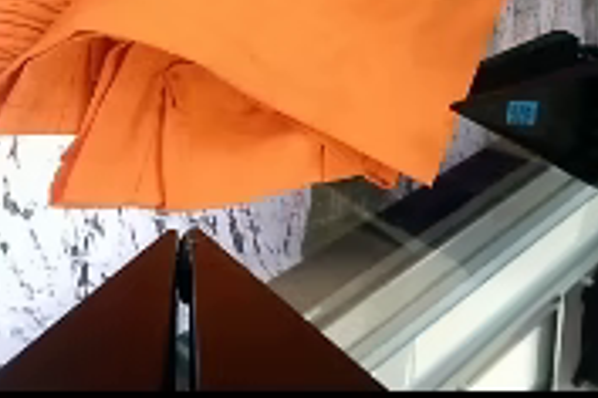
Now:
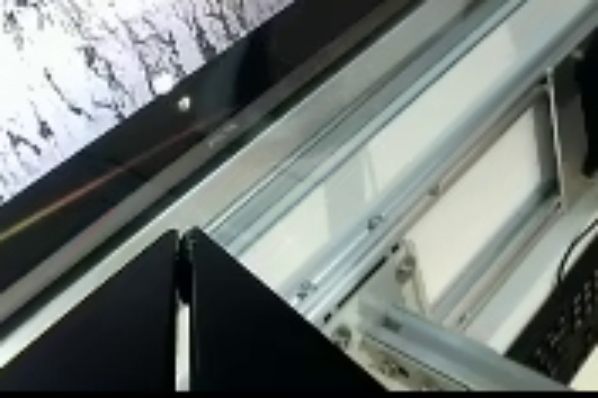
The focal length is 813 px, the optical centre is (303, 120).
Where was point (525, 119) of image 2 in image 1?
[532, 336]
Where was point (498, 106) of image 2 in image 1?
[516, 319]
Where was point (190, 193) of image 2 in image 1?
hidden
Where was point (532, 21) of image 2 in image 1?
[552, 248]
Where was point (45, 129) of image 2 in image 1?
hidden
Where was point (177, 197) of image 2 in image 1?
hidden
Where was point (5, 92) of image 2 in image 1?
hidden
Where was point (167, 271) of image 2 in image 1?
on the gripper
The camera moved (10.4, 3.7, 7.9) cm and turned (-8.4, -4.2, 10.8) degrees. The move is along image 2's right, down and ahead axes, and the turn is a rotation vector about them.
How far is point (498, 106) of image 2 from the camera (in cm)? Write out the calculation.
Same point in image 1: (516, 319)
Lens distortion: small
With the camera's turn undone = (516, 319) rotated by (8.4, 4.2, -10.8) degrees = (598, 151)
Parallax in x = 598 - 498 = 100 px
Pixels from centre = 598 - 303 = 295 px
Depth = (focal length · move right - pixels from centre · move ahead) / parallax = (813 · 10.4 - 295 · 7.9) / 100 = (8455.2 - 2330.5) / 100 = 6124.7 / 100 = 61.2 cm
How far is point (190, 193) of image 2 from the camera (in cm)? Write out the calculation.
Same point in image 1: hidden, so can't triangulate
Estimated depth ≈ 45.2 cm
